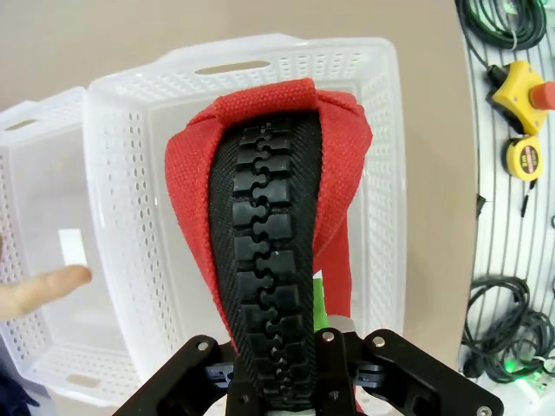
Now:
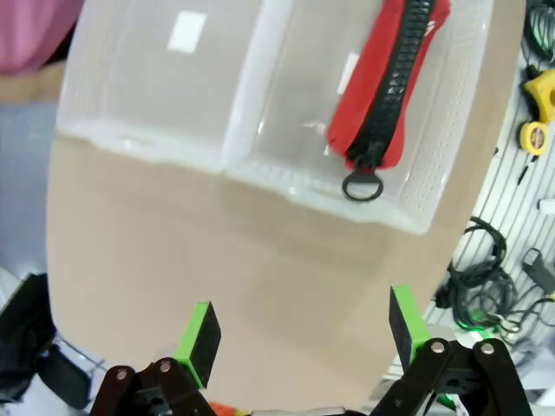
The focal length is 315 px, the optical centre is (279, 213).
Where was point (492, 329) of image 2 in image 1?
[535, 373]
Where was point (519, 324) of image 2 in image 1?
out of view
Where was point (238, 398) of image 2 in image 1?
out of view
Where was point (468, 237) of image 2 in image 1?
[480, 300]
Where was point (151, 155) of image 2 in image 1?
[96, 400]
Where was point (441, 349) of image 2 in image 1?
on the gripper
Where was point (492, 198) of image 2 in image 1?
[497, 247]
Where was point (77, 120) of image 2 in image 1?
[34, 361]
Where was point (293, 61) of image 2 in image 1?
[180, 257]
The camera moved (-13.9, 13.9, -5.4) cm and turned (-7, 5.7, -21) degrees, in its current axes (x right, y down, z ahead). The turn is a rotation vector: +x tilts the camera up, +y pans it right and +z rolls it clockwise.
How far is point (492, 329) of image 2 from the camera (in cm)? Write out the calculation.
Same point in image 1: (535, 373)
Lens distortion: too large to triangulate
Depth by eye ≈ 51.1 cm
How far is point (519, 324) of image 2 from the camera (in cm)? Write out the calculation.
Same point in image 1: out of view, so can't triangulate
Depth by eye ≈ 50.3 cm
